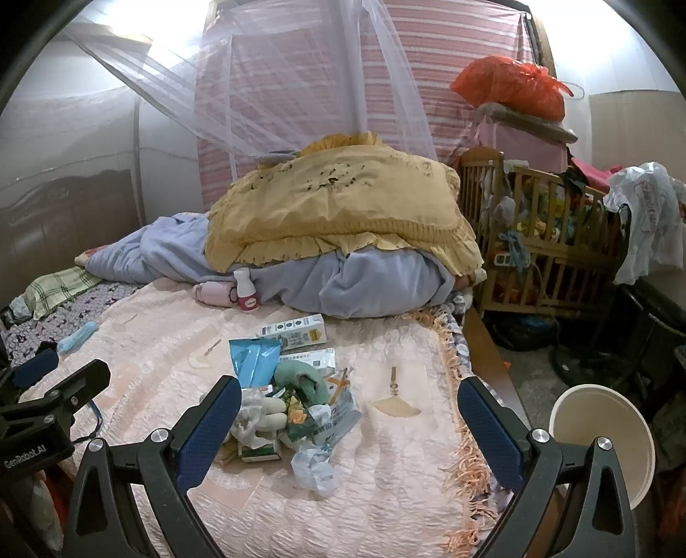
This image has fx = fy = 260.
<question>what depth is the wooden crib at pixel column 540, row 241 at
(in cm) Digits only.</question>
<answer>83.9</answer>
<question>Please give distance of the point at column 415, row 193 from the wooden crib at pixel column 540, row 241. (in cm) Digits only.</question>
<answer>72.5</answer>
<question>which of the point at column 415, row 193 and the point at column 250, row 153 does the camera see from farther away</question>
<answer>point at column 250, row 153</answer>
